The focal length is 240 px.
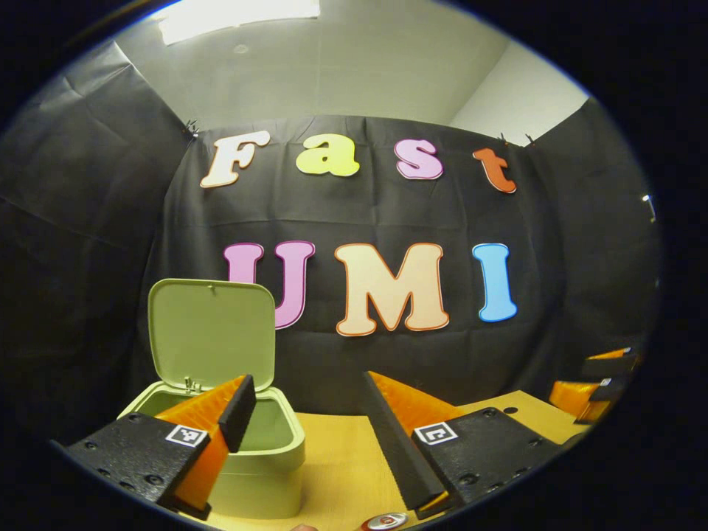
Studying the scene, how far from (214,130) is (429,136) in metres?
0.959

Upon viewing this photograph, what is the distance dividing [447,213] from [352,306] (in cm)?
46.8

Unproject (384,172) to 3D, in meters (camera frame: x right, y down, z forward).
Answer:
(0.120, -0.369, 0.777)

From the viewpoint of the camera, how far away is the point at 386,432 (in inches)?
3.29

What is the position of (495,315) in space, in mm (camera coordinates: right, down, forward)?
(470, 175, 653)

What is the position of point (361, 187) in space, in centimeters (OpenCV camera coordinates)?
(3.1, -29.6, 75.7)

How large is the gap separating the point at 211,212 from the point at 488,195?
1.023m

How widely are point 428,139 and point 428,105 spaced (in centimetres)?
128.4

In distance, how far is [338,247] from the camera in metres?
0.702

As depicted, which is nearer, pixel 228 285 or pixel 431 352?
pixel 228 285

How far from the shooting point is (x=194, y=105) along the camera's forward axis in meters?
1.175

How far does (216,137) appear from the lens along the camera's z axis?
2.536 feet

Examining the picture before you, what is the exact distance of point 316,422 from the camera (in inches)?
21.54

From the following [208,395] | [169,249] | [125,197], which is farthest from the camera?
[169,249]

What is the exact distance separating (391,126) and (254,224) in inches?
28.59

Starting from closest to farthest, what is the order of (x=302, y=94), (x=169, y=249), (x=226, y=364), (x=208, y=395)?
(x=208, y=395) → (x=226, y=364) → (x=169, y=249) → (x=302, y=94)

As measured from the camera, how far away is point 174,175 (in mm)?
690

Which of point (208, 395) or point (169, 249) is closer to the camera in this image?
point (208, 395)

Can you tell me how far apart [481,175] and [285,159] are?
2.505 feet

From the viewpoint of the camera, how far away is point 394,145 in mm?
801

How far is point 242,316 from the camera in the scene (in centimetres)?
30.1

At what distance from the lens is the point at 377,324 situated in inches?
26.27

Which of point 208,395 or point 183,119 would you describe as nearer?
point 208,395
